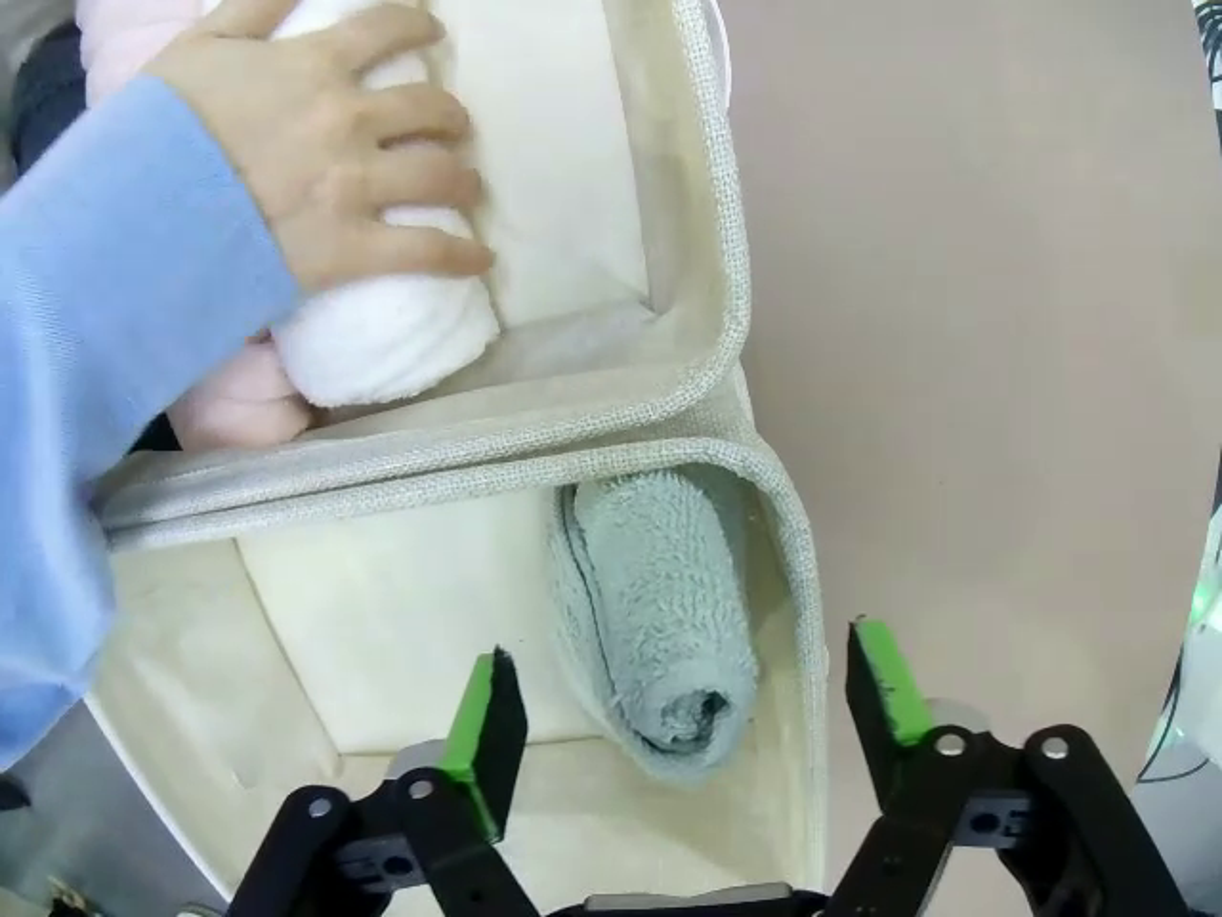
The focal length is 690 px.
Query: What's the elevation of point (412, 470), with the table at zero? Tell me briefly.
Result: Its height is 137 millimetres.
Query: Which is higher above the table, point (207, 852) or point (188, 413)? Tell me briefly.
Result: It's point (207, 852).
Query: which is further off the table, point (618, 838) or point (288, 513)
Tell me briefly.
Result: Point (288, 513) is higher.
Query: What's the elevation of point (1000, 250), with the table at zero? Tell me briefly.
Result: Its height is 0 millimetres.
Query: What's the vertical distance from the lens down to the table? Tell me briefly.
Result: It's 296 millimetres up.
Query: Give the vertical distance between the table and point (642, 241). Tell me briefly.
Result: Its height is 0 millimetres.
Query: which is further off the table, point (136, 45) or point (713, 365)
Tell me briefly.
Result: It's point (713, 365).
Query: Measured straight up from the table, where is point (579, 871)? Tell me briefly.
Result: It's 98 millimetres up.
